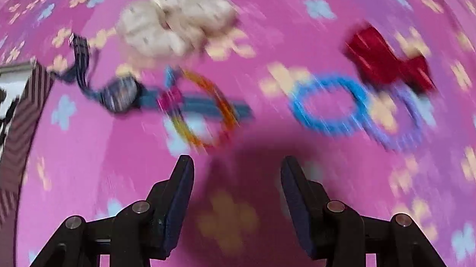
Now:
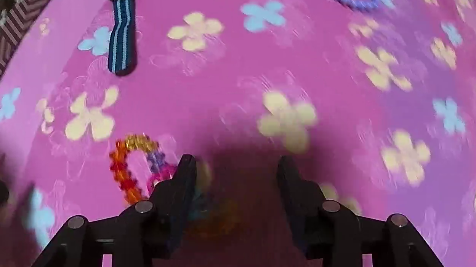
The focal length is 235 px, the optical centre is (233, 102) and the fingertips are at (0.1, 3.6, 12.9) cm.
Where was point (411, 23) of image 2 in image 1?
[448, 138]
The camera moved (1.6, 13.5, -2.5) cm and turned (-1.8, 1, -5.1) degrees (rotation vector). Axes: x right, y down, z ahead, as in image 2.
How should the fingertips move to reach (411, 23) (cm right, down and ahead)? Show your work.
In image 1: (448, 138)
Lens distortion: too large to triangulate
Estimated depth: about 18.9 cm
Right of the camera: about 19.1 cm
Down from the camera: about -8.6 cm
Offset = (right, down, depth) - fingertips = (19.1, -8.6, 18.9) - (0.1, 3.6, 12.9) = (19.0, -12.2, 6.0) cm
Is that point where the fingertips would close? no
